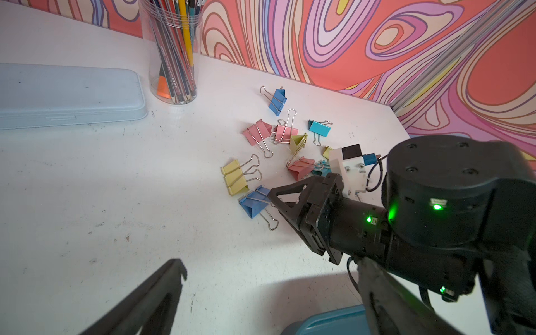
* **the blue clip located at x=254, y=205 distance along gripper axis:** 176 millimeters
* **L/R of the blue clip located at x=254, y=205 w.r.t. gripper:** left
* **the pink clip located at x=261, y=127 left/right from fingers:** left by 13 millimeters
